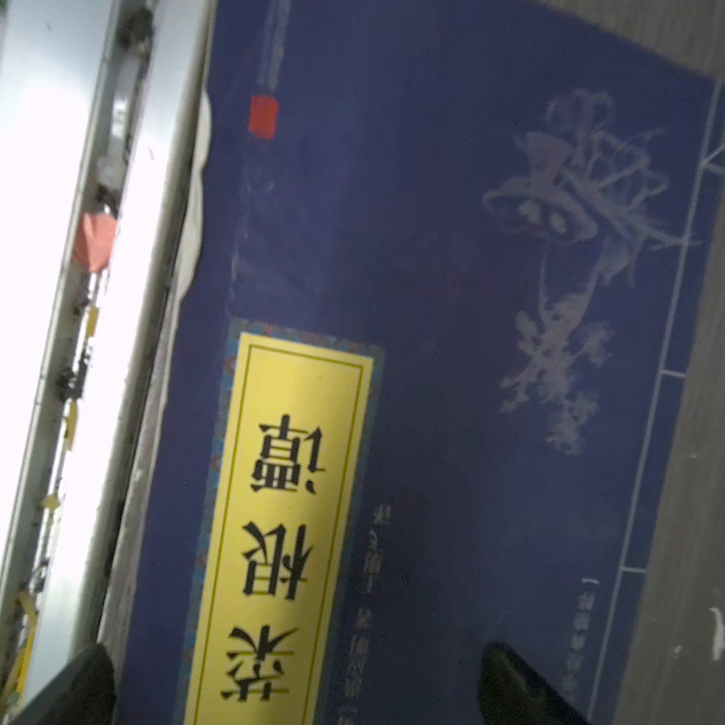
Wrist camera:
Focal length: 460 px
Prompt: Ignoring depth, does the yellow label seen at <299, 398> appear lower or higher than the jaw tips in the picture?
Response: higher

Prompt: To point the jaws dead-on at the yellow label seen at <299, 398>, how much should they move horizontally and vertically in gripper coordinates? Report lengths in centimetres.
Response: 0.2 cm to the left; 4.2 cm up

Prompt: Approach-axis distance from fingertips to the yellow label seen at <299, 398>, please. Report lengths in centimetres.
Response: 3.2 cm

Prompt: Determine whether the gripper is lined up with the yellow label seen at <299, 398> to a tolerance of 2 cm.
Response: no

